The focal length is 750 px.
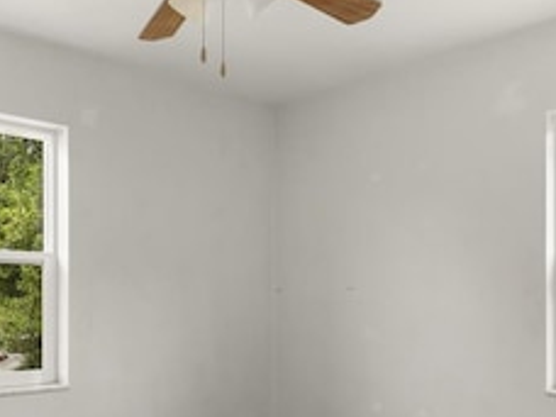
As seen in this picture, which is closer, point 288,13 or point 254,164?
point 288,13

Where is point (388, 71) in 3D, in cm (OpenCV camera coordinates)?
(59, -73, 444)

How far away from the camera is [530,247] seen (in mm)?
3811

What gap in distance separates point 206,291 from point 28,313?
3.79 ft

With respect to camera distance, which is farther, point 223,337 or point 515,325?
point 223,337

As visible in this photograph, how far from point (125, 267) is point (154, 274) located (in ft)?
0.70

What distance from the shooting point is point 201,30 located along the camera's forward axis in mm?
3667

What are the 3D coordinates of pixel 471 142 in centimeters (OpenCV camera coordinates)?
(96, -31, 408)

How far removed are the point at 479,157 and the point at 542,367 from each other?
109 cm

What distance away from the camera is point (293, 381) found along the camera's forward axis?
15.3 feet

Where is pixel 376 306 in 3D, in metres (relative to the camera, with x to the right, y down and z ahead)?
(0.55, 0.57, 4.34)

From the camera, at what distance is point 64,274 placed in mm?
3705

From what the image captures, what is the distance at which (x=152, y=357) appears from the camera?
406 centimetres

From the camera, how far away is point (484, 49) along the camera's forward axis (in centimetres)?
409

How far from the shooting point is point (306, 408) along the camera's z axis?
458cm

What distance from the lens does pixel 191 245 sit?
14.3ft

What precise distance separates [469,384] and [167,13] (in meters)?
2.47

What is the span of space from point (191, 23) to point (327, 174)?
1447mm

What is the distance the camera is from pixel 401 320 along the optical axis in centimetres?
423

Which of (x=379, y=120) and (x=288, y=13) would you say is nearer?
(x=288, y=13)

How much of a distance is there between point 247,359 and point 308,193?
110 cm
